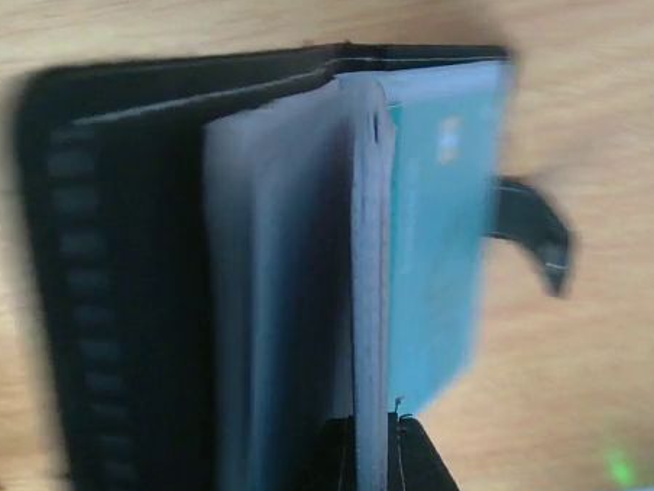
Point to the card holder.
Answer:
(126, 338)

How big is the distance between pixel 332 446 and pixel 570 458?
0.761 feet

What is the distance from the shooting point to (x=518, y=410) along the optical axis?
0.245m

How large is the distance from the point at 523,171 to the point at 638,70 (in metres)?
0.044

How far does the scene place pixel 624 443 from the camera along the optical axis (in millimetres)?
260

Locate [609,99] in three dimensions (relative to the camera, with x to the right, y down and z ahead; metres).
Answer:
(0.086, -0.044, 0.166)

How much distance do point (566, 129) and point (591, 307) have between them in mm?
78

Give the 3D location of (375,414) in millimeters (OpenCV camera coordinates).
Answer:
(7, 23, 76)

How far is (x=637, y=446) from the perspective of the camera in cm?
26.2

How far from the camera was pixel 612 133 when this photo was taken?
173mm

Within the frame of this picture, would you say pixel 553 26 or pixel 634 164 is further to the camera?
pixel 634 164

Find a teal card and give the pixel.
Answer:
(437, 236)

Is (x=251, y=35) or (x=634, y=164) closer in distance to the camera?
(x=251, y=35)

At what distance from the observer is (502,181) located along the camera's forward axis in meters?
0.182

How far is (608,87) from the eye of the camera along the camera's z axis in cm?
16.4

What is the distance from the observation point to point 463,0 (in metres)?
0.151

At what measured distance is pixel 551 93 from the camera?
16.5 cm

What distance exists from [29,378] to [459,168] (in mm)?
182

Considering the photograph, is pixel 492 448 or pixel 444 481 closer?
pixel 444 481
